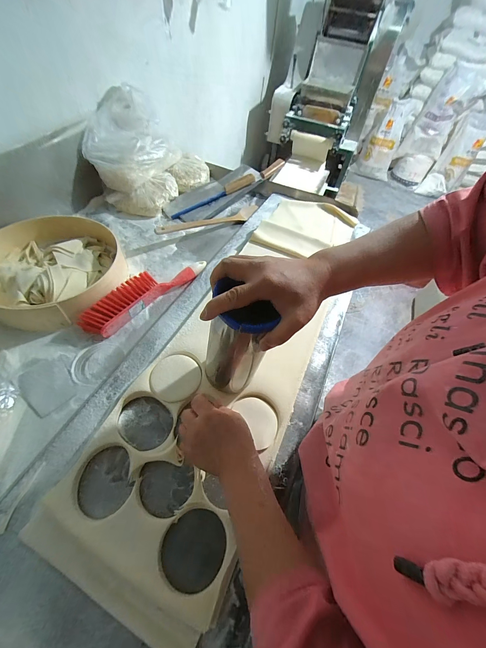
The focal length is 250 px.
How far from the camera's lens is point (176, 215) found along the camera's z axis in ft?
2.555

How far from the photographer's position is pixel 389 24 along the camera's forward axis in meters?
1.383

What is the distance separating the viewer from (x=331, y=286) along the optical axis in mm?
293

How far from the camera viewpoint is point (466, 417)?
15.4 centimetres

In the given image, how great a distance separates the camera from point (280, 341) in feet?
0.940

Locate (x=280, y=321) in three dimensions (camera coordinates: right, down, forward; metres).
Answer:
(0.042, -0.003, 0.279)

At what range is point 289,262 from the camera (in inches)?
11.52

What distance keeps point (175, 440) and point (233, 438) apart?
130mm

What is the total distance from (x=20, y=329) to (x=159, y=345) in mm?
282

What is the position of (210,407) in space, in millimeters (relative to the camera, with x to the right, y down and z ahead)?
(-46, 116, 352)

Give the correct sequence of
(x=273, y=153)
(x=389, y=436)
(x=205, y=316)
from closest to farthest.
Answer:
(x=389, y=436) < (x=205, y=316) < (x=273, y=153)

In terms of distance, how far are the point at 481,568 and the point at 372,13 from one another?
2229 millimetres

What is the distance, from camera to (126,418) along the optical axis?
0.420m

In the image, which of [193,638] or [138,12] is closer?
[193,638]

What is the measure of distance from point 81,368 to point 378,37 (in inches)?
84.96

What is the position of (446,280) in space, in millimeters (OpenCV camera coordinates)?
(254, -54, 317)

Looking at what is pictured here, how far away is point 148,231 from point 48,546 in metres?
0.688

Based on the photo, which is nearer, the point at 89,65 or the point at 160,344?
the point at 160,344

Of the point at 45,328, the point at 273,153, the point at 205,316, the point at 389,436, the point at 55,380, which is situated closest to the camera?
the point at 389,436

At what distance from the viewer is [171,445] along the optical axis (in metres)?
0.393

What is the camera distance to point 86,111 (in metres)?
0.695

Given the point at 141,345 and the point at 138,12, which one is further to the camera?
the point at 138,12

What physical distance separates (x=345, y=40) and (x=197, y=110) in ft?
3.165
